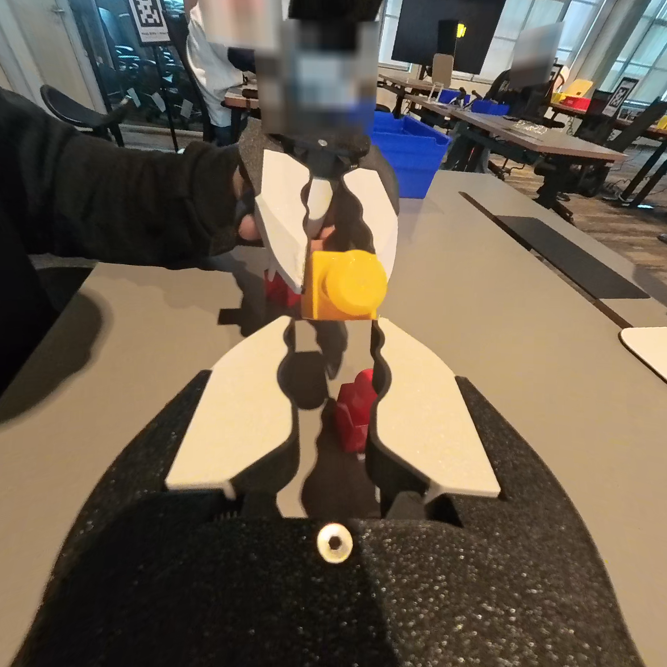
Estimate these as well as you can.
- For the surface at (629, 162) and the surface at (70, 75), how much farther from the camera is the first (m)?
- Something like 2.19 m.
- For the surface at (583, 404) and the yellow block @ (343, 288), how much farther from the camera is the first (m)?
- Something like 0.14 m.
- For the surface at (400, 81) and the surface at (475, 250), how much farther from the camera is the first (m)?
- Something like 3.36 m.
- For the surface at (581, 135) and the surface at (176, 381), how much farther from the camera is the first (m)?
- Something like 3.69 m.
